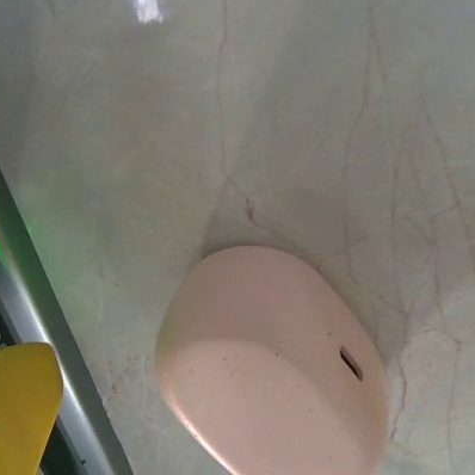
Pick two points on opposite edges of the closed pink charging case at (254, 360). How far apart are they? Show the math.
Real span ≈ 5.2 cm
Edge pixels: (155, 360), (380, 360)
Span in pixels = 380 − 155 = 225 px
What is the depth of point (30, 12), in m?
0.09
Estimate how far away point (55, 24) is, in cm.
9.3
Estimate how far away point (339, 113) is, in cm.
9.6
